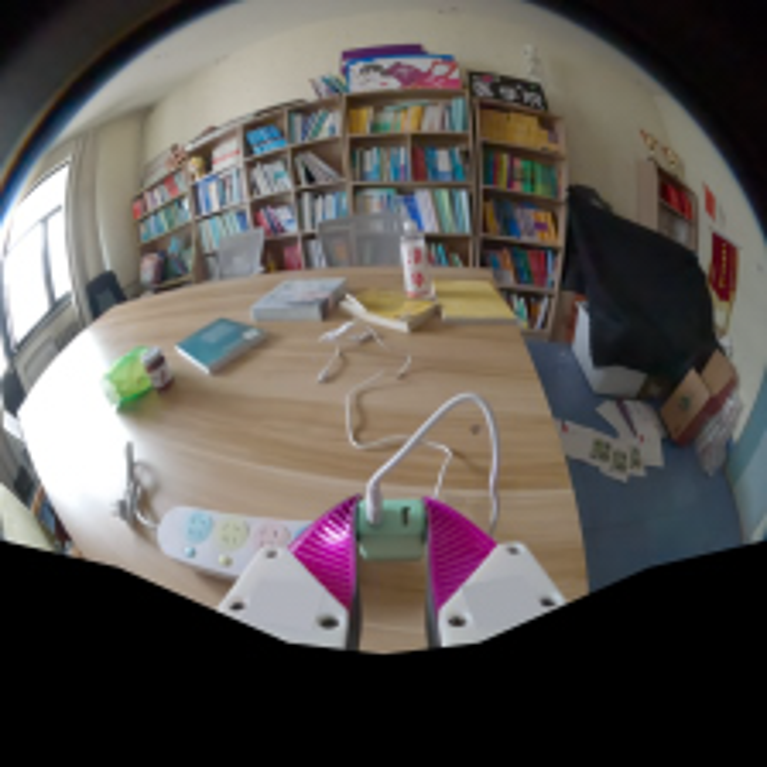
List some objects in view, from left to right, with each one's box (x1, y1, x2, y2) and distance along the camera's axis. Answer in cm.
1. wooden bookshelf: [130, 168, 202, 291], 202.5 cm
2. small brown jar: [140, 346, 175, 390], 50.8 cm
3. white power strip: [158, 507, 312, 579], 24.7 cm
4. teal book: [175, 318, 267, 373], 63.9 cm
5. gray chair: [209, 226, 264, 281], 204.7 cm
6. gray book: [250, 277, 346, 322], 75.5 cm
7. gray chair: [318, 212, 404, 267], 151.2 cm
8. yellow book: [339, 288, 438, 332], 72.6 cm
9. wooden bookshelf: [346, 89, 476, 267], 141.5 cm
10. white bottle: [401, 219, 431, 298], 68.8 cm
11. yellow book: [435, 281, 517, 325], 73.1 cm
12. cardboard box: [572, 301, 647, 397], 142.0 cm

